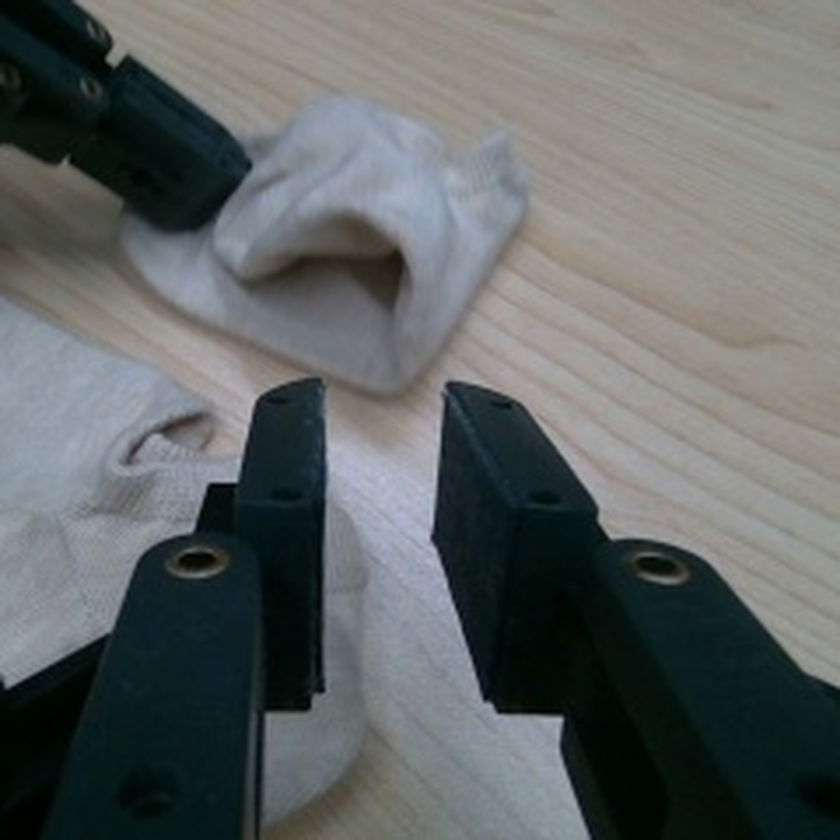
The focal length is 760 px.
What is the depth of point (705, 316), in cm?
18.8
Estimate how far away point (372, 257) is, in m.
0.171
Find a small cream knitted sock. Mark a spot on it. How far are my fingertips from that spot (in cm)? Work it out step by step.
Where the fingertips would meet: pixel (381, 464), depth ≈ 11.2 cm
Small cream knitted sock: pixel (341, 264), depth ≈ 17.5 cm
Ahead = object depth − fingertip depth = 17.5 − 11.2 = 6.3 cm
Right of the fingertips ≈ -0.4 cm
Down from the fingertips ≈ -4.2 cm
Straight-line distance = √(ahead² + right² + down²) = √(6.3² + (-0.4)² + (-4.2)²) = 7.6 cm
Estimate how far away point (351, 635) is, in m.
0.138
